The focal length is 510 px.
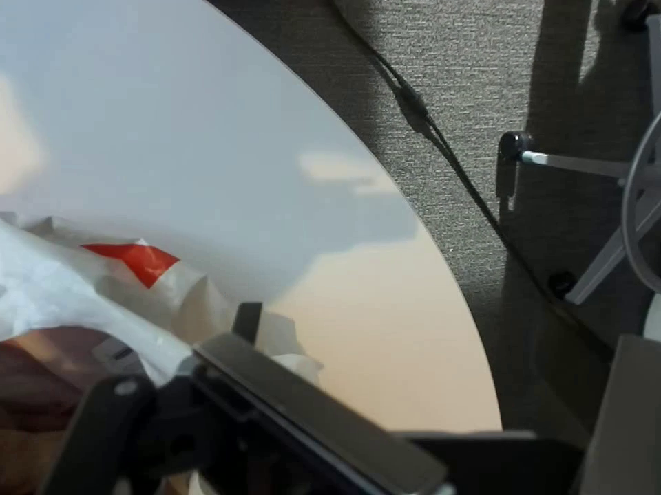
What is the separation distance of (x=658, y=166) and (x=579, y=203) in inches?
7.68

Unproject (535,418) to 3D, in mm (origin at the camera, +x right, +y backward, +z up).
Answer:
(588, -1484, -494)

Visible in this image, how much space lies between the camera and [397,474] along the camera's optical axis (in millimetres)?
72

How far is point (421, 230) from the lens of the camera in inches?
12.33

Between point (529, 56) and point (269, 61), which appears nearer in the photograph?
point (269, 61)

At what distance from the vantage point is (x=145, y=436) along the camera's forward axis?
0.304ft

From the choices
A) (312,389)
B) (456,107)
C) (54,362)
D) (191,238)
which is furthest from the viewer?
(456,107)

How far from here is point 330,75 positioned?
1.009m

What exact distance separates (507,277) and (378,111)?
1.805 ft

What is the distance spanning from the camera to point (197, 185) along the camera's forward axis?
26.3cm

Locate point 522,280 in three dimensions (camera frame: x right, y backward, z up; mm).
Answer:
(488, -1313, -84)

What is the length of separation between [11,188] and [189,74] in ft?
0.332

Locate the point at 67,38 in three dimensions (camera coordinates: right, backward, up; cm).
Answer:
(-12.0, -22.5, 9.5)

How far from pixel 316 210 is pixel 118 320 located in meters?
0.136

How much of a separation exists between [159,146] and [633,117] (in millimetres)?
1348

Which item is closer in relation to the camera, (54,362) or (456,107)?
(54,362)

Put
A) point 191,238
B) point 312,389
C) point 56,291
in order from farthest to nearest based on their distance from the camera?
point 191,238 > point 56,291 > point 312,389

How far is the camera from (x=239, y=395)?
10.0 centimetres

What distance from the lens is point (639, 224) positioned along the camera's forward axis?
117.8 centimetres

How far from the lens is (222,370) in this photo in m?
0.108

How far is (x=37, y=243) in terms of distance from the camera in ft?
0.616

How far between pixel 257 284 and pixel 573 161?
1.025m

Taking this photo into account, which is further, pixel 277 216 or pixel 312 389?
pixel 277 216
